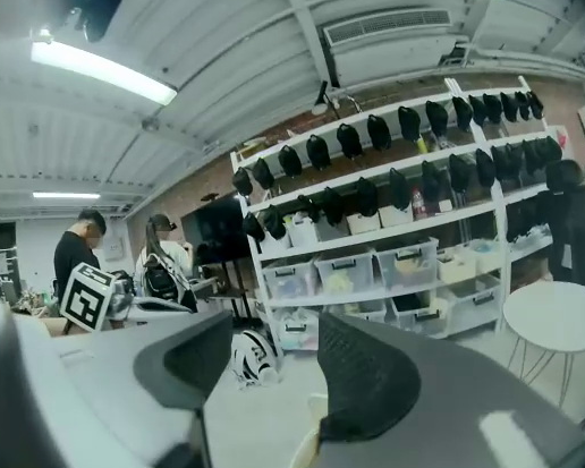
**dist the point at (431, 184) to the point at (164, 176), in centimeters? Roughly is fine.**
406 centimeters

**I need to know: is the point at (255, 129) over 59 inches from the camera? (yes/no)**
Yes

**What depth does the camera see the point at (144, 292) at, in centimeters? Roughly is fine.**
108 centimeters

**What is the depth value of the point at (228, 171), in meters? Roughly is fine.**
2.27 meters

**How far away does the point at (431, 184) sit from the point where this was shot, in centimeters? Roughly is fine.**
91 centimeters

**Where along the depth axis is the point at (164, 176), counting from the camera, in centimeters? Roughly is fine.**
284 centimeters

